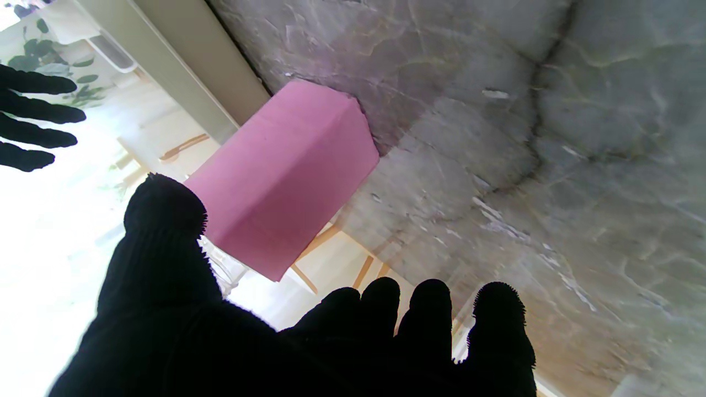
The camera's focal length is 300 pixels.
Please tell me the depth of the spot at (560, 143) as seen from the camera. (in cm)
9.8 centimeters

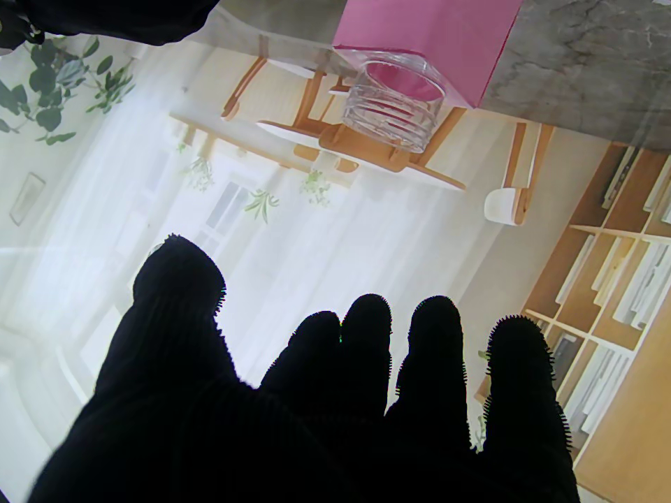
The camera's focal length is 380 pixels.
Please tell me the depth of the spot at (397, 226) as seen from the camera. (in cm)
53.0 centimeters

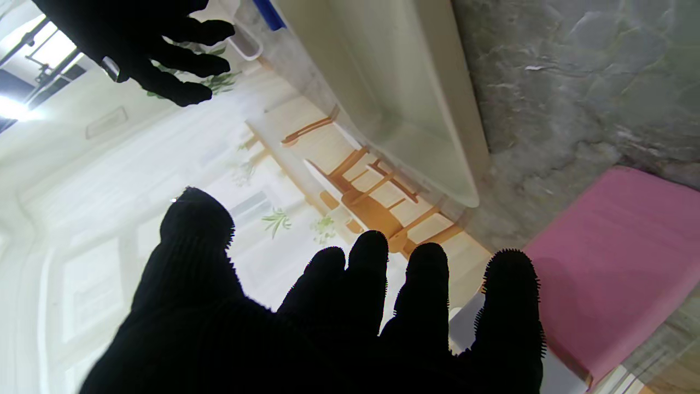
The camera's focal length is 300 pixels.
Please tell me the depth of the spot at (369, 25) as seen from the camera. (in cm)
27.7 centimeters

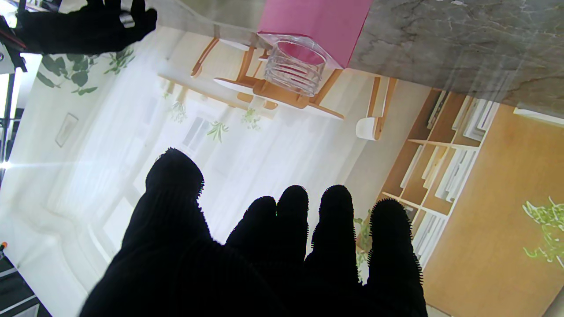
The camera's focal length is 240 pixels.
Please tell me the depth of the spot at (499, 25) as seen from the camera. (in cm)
23.0 centimeters

